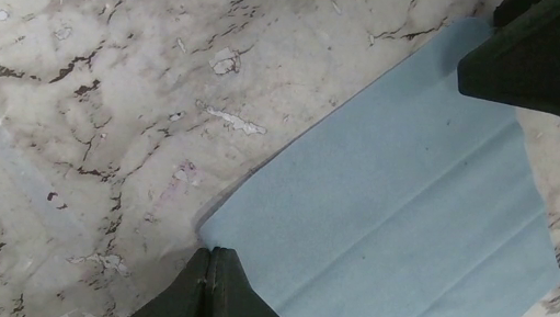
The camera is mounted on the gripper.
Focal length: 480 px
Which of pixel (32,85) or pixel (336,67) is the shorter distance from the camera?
pixel (32,85)
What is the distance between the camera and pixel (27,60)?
11.6 cm
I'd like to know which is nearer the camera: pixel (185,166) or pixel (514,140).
pixel (185,166)
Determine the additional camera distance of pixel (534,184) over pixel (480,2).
3.3 cm
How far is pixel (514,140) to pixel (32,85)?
17.1 cm
